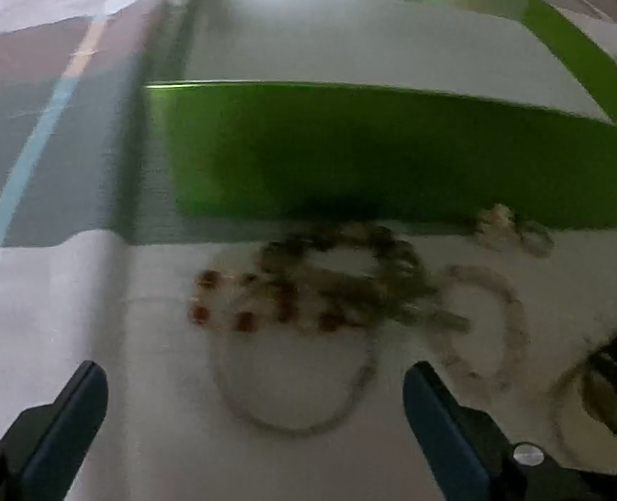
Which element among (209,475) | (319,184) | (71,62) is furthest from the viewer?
(71,62)

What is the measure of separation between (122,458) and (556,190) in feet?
0.732

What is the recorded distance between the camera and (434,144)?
165 millimetres

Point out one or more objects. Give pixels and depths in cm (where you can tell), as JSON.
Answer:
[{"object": "thin ring", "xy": [289, 359]}, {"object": "dark bead string", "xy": [360, 274]}, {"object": "green open box", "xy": [402, 154], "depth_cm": 16.9}, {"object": "pale bracelet", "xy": [487, 324]}]

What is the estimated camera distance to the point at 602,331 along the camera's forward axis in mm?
180

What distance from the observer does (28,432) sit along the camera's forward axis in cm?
6.9

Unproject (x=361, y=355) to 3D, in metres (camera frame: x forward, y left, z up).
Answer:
(0.162, -0.021, -0.040)

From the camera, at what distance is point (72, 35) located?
0.986ft

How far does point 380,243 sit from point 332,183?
34mm

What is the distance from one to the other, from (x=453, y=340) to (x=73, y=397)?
0.141 meters

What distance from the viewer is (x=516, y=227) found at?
0.211 m

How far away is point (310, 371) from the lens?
15.6 cm

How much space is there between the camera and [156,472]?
0.412ft

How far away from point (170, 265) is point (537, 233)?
0.186m

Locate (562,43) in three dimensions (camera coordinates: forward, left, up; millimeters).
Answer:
(262, -198, 153)

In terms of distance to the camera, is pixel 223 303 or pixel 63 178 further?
pixel 63 178

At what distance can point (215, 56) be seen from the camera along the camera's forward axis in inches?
10.71
